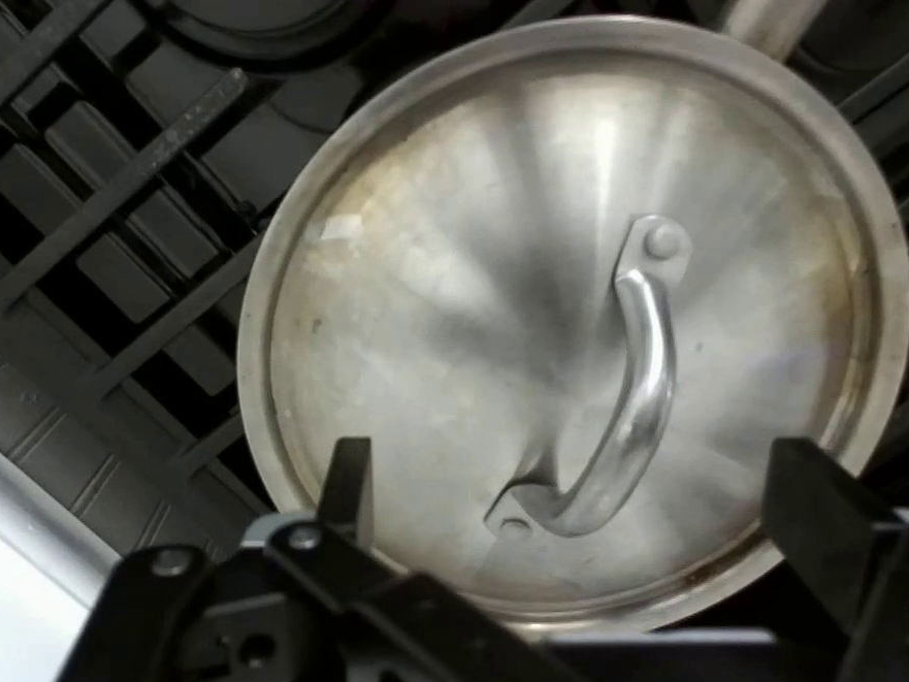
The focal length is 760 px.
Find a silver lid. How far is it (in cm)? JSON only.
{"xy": [425, 331], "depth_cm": 20.7}
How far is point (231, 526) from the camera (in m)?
0.346
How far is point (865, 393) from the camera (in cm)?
22.7
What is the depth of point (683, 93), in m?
0.189
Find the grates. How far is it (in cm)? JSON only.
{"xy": [120, 190], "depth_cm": 28.4}
